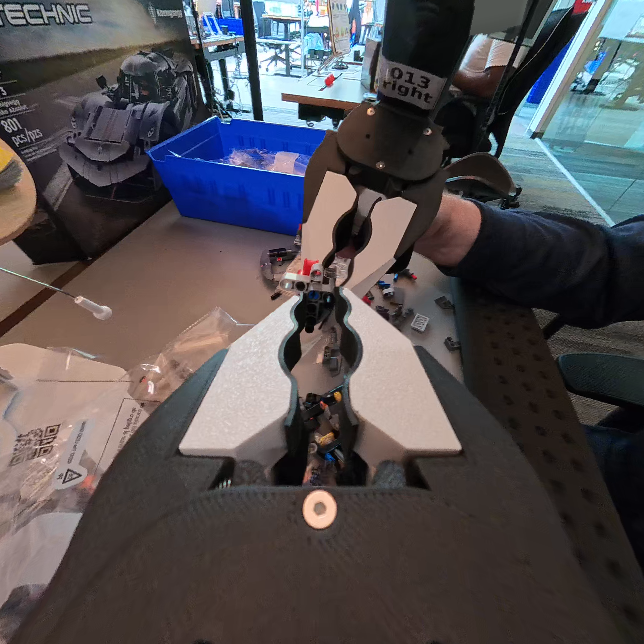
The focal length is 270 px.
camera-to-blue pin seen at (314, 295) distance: 5.6 inches
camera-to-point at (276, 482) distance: 7.5 inches
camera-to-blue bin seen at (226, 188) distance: 15.9 inches
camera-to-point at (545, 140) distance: 127.5 inches
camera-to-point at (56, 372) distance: 10.6 inches
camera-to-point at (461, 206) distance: 10.7 inches
